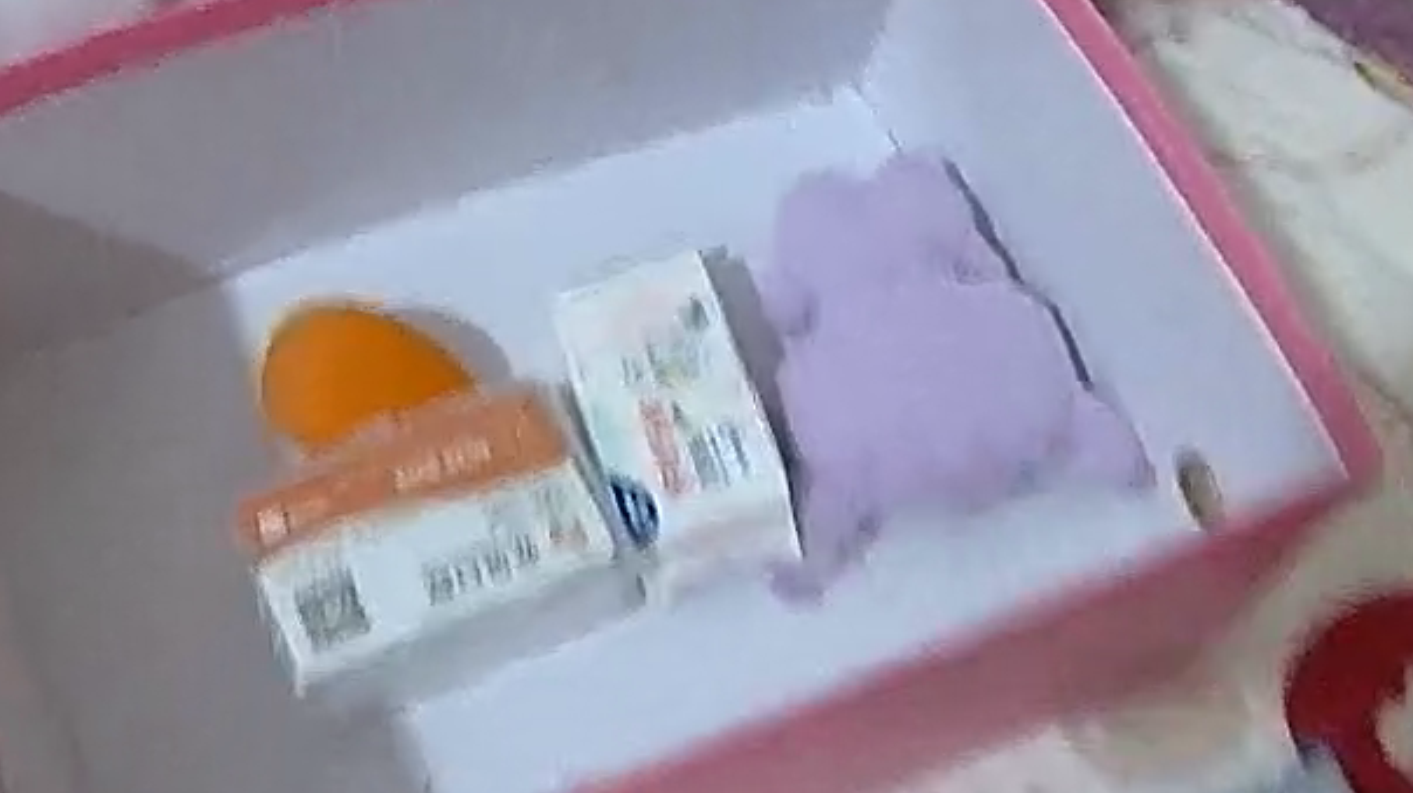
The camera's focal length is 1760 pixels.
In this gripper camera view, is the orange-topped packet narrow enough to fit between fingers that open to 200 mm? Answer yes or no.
Yes.
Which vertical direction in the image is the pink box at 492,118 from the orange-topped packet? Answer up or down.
Up.
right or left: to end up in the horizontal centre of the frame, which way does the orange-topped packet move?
Right.
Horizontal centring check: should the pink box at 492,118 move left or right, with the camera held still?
Right.
